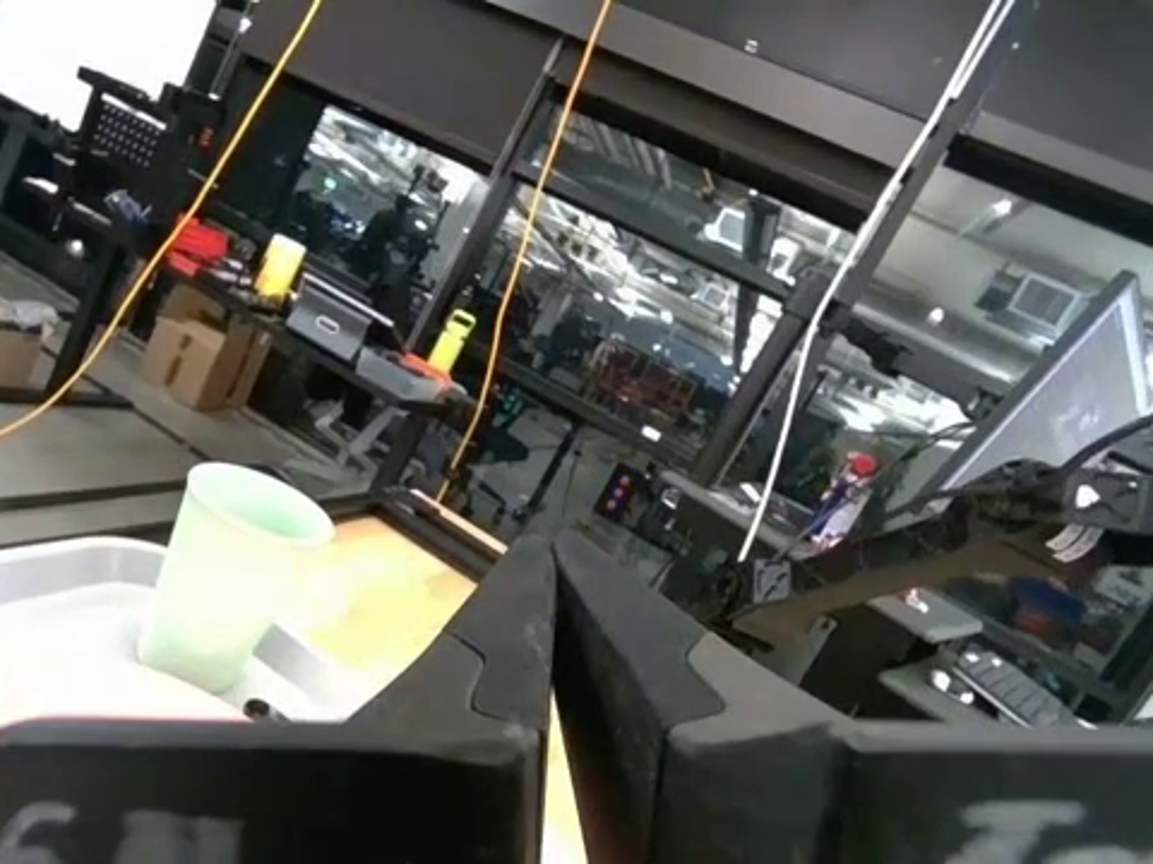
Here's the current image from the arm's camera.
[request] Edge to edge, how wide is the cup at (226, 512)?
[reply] About 6.5 centimeters.
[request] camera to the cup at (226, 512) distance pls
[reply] About 41.8 centimeters.
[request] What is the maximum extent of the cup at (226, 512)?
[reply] About 11.6 centimeters.
